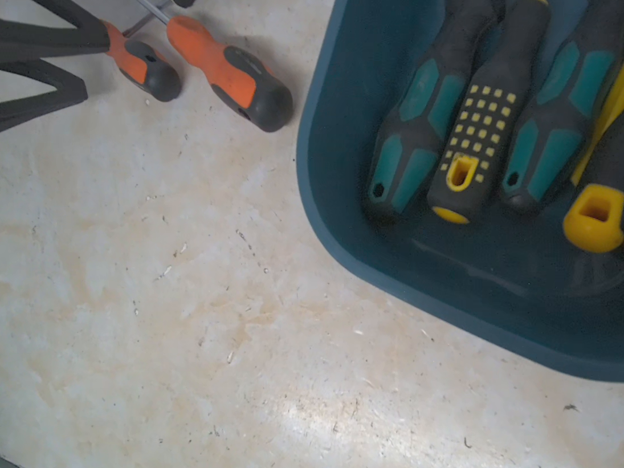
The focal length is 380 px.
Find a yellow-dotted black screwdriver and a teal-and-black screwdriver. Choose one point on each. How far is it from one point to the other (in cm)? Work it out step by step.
Yellow-dotted black screwdriver: at (472, 163), depth ≈ 16.5 cm
Teal-and-black screwdriver: at (555, 122), depth ≈ 15.1 cm
Gap in the image plane ≈ 3.1 cm
Depth gap = 16.5 − 15.1 = 1.4 cm
Straight-line distance = √(gap in the image plane² + depth gap²) = √(3.1² + 1.4²) = 3.4 cm
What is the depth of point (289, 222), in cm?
23.4
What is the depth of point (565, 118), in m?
0.150
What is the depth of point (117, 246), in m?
0.291
